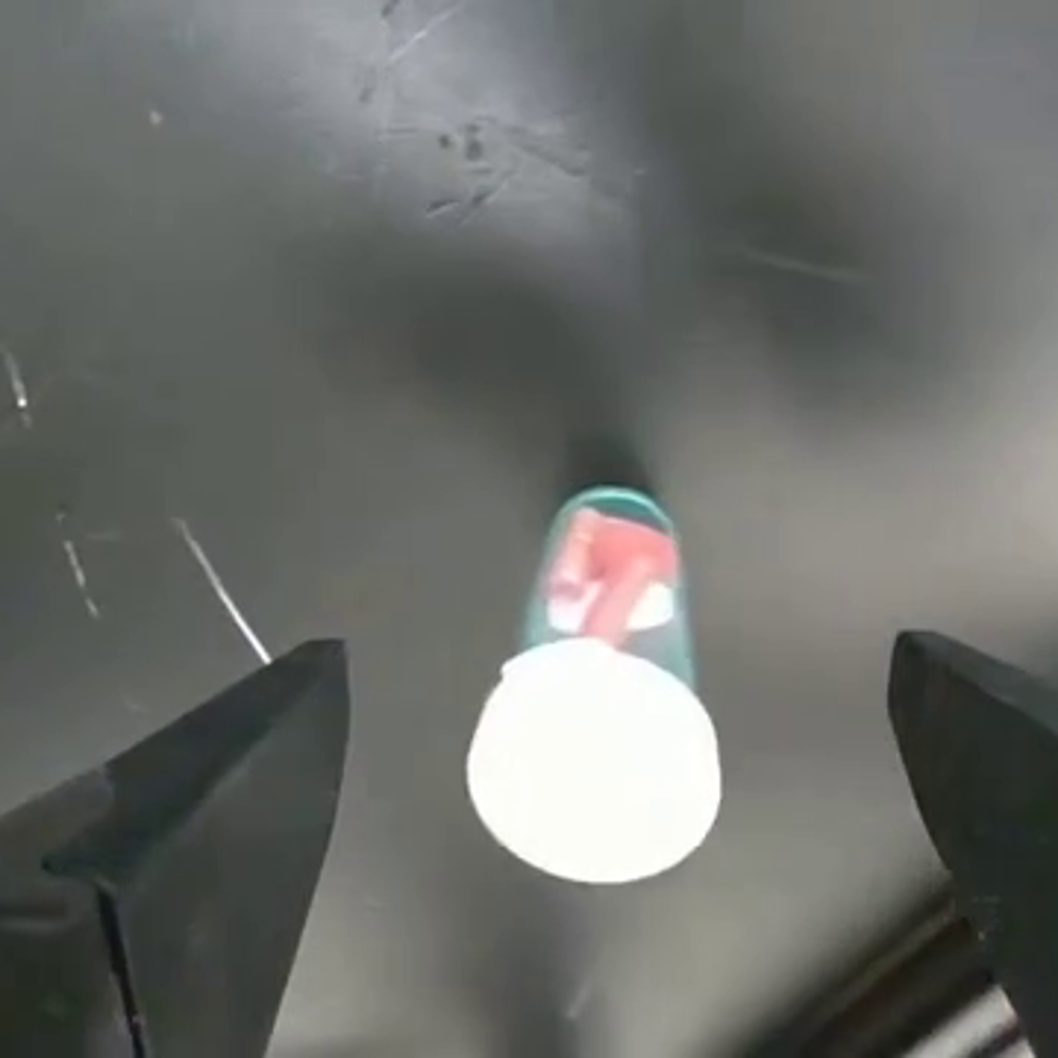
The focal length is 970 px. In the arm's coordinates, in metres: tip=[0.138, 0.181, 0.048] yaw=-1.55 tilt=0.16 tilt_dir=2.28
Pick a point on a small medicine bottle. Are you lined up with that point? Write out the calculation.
Small medicine bottle: at (601, 706)
Going straight down, the gripper lands at: (642, 687)
Error right in the picture ≈ -0.005 m
Error up in the picture ≈ 0.001 m
Picture right, in the arm's axes = (cos(yaw), sin(yaw)) = (cos(-1.55), sin(-1.55)) = (0.021, -1.000)
Picture up, in the arm's axes = (-sin(yaw), cos(yaw)) = (1.000, 0.021)
Move = error right × picture right + error up × picture up = -0.005 × (0.021, -1.000) + 0.001 × (1.000, 0.021) = (0.001, 0.005) m
New position = tip + move = (0.138, 0.181) + (0.001, 0.005) = (0.139, 0.186) m
Length of the move = √(0.001² + 0.005²) = 0.005 m
Lined up (within 0.02 m)? 0.005 < 0.02, so yes
